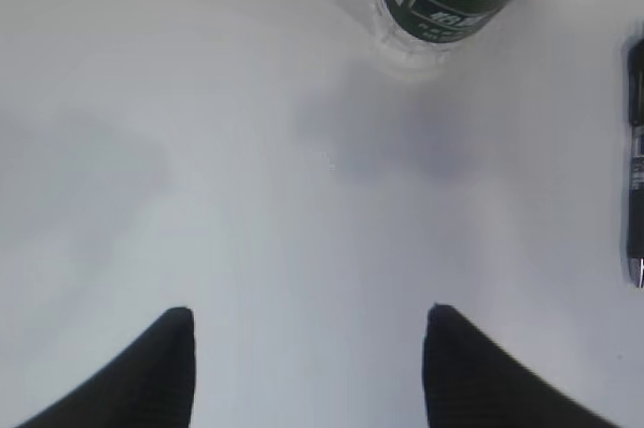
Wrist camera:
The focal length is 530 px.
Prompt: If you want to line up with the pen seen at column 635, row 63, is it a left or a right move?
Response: right

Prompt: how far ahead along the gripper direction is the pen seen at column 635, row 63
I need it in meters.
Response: 0.190 m

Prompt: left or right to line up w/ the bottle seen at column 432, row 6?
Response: right

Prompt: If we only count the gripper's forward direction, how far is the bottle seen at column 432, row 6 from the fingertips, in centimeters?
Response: 13.1 cm

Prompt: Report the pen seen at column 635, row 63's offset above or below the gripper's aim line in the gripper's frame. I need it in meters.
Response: up: 0.041 m

